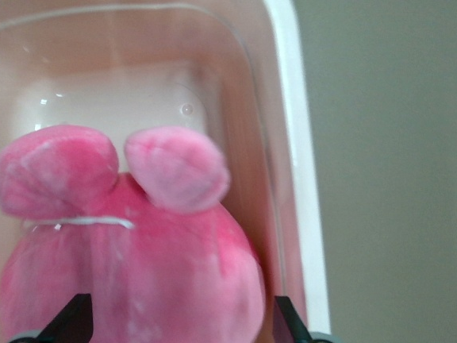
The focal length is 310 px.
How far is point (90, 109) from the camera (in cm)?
28.5
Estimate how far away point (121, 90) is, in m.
0.285
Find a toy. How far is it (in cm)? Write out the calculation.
Pixel: (145, 240)
Edges: (13, 253), (254, 253)
Span in the image = 254 - 13 = 241 px
Actual span: about 15.6 cm
Depth = focal length * actual span / span in the image = 310 * 15.6 / 241 = 20.1 cm
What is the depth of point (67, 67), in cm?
27.6
